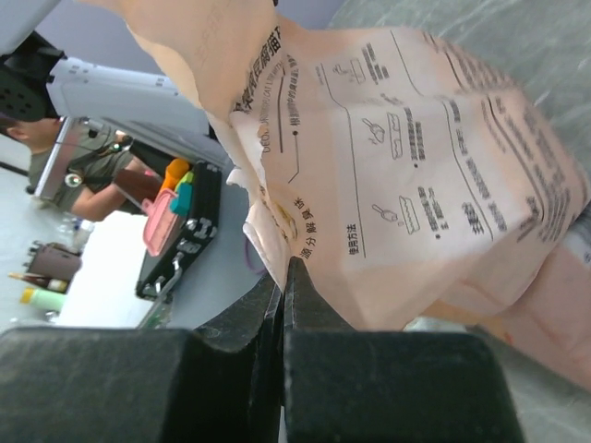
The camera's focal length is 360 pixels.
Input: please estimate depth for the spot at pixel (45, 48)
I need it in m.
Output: 0.462 m.
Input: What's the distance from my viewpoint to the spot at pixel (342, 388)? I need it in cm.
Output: 3.1 cm.
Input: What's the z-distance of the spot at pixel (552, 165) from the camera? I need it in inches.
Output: 7.5 in.
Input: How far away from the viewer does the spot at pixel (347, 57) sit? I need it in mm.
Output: 230 mm.
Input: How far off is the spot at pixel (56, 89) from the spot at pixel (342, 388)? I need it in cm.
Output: 53.8 cm.
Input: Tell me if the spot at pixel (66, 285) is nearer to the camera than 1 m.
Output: No.
